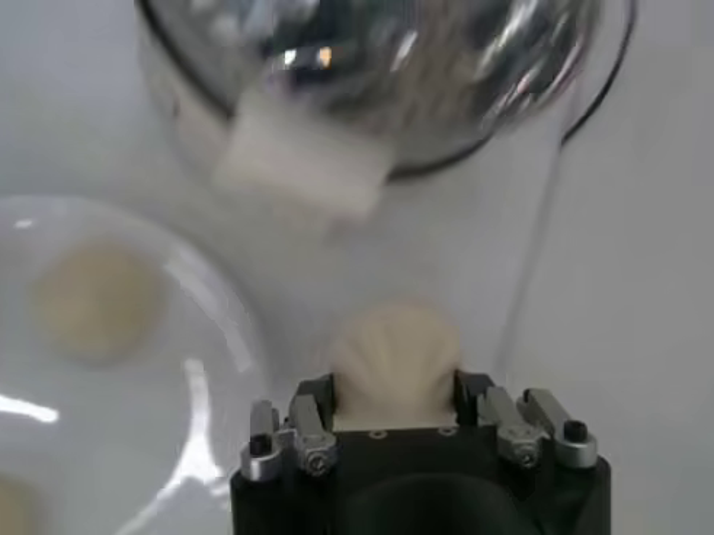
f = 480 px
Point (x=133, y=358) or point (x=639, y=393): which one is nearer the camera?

Point (x=133, y=358)

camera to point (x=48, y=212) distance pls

Around 360 millimetres

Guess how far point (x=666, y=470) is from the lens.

Around 606 millimetres

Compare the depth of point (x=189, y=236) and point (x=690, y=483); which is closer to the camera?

Point (x=189, y=236)

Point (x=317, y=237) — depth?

Around 465 millimetres

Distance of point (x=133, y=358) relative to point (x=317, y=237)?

Around 191 millimetres

